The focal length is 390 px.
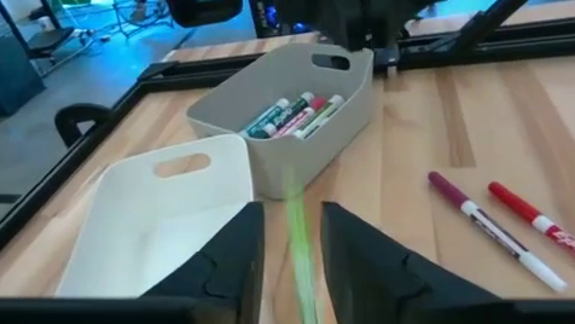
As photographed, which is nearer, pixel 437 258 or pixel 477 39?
pixel 437 258

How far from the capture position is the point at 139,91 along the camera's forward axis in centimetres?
67.6

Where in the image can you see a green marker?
(301, 249)

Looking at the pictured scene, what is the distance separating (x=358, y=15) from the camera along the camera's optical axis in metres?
0.14

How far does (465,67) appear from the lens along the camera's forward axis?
1.791 feet

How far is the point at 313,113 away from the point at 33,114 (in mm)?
3242

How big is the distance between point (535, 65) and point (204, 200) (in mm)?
446

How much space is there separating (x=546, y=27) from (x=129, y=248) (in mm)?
593

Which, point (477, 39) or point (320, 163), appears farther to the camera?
point (477, 39)

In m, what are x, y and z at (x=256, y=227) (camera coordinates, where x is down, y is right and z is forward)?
(0.015, -0.007, 0.088)

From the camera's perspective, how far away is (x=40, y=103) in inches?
122.96

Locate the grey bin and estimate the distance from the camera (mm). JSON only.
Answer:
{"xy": [292, 114], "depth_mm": 498}

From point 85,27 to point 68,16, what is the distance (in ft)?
0.99

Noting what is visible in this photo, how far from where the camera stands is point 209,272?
0.216ft

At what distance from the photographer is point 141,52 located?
141.10 inches

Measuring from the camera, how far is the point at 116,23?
4.15 m

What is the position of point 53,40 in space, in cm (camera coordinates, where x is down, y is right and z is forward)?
(-122.4, -235.9, 373.7)

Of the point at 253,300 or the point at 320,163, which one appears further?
the point at 320,163

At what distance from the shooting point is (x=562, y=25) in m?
0.54
